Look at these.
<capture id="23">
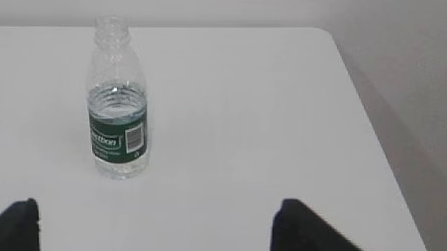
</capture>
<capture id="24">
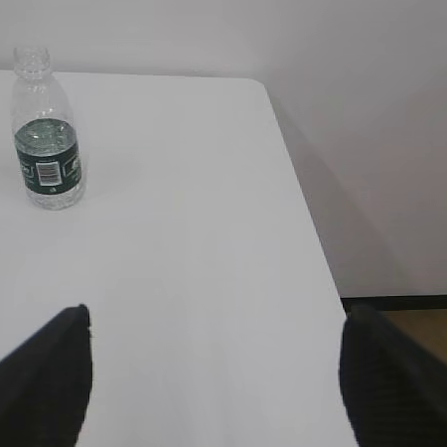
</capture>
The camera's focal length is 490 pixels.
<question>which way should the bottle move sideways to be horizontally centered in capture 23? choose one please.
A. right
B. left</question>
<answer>A. right</answer>
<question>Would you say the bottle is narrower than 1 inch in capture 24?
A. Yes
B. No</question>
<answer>B. No</answer>
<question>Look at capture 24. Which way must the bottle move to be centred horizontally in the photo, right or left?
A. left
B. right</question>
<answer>B. right</answer>
